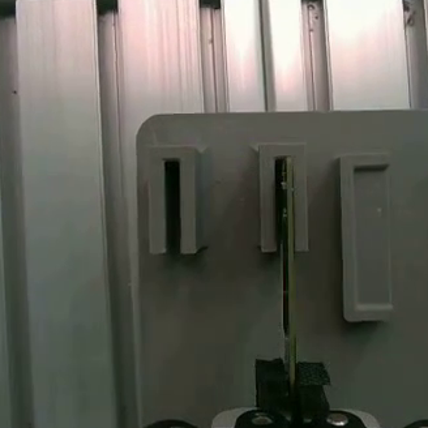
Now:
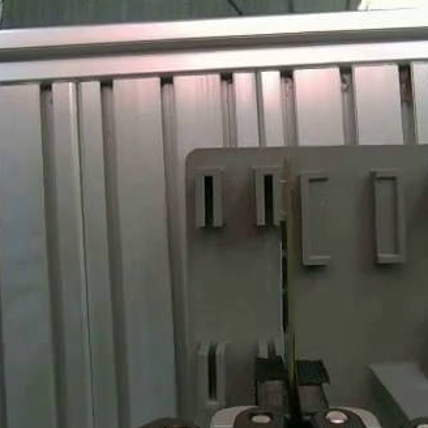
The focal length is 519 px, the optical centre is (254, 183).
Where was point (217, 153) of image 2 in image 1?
[192, 122]
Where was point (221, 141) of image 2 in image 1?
[200, 105]
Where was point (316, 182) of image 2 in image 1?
[367, 172]
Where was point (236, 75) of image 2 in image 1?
out of view
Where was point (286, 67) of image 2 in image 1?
out of view
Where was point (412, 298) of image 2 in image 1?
out of view
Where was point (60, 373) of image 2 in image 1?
out of view
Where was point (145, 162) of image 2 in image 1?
[69, 140]
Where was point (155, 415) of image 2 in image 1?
out of view
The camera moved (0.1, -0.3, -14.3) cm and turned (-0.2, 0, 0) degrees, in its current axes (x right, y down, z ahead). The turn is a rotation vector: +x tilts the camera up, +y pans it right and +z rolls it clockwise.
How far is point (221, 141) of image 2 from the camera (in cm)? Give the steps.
Match in image 1: (200, 105)
Lens distortion: small
Corrected for the turn = (200, 105) rotated by (0.2, 0, 0) degrees = (200, 103)
Shift in y = 103 - 141 = -38 px
Pixels from centre = 103 - 183 = -80 px
Depth = (focal length · move down - pixels from centre · move ahead) / shift = (519 · (-0.3) - (-80) · (-14.3)) / (-38) = (-155.7 - 1144) / (-38) = -1299.7 / (-38) = 34.2 cm
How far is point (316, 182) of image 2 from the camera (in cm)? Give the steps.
Match in image 1: (367, 172)
Lens distortion: small
Corrected for the turn = (367, 172) rotated by (0.2, 0, 0) degrees = (367, 170)
Shift in x = 367 - 316 = 51 px
Pixels from centre = 367 - 254 = 113 px
Depth = (focal length · move right - pixels from centre · move ahead) / shift = (519 · 0.1 - 113 · (-14.3)) / 51 = (51.9 - (-1615.9)) / 51 = 1667.8 / 51 = 32.7 cm
